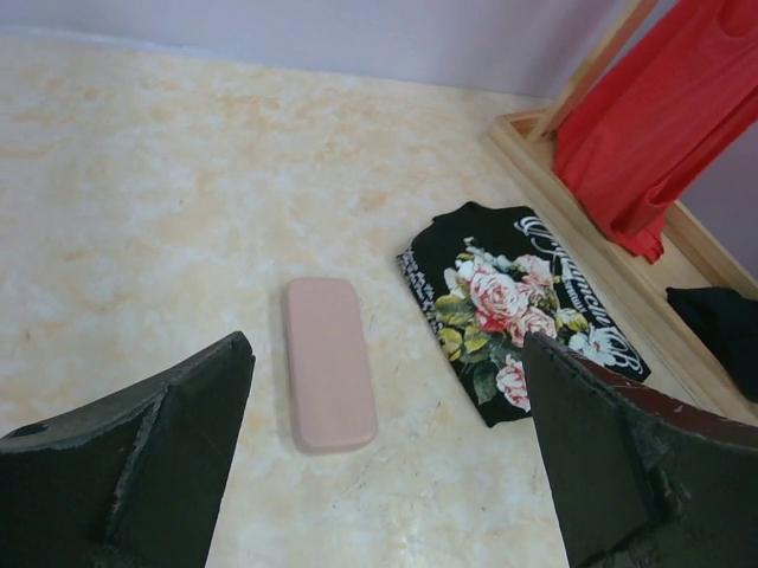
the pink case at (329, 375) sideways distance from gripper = left by 5 centimeters
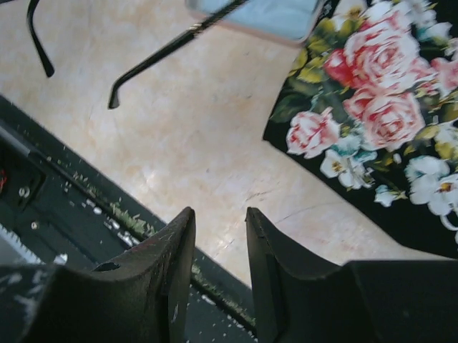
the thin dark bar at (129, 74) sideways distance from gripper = left by 13 centimeters
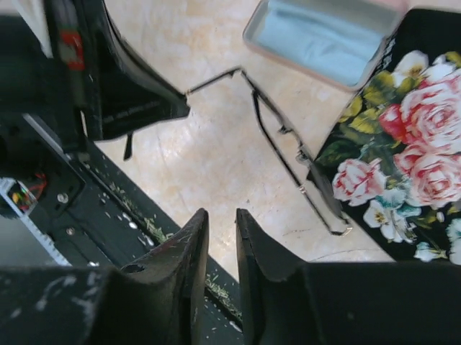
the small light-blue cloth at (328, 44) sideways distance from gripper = right by 12 centimeters
